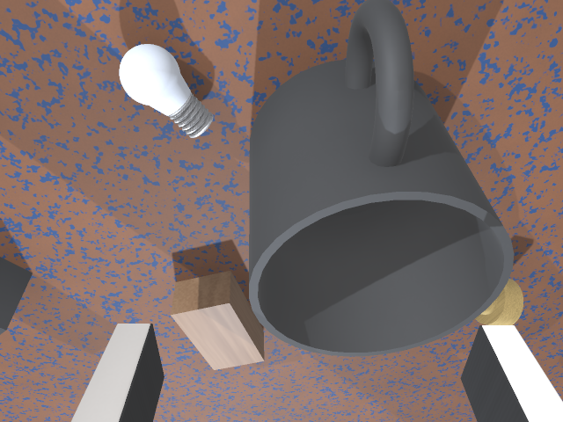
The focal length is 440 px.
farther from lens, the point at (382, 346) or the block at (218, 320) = The block at (218, 320).
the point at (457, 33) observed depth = 17.7 centimetres.
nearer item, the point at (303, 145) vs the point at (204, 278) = The point at (303, 145).
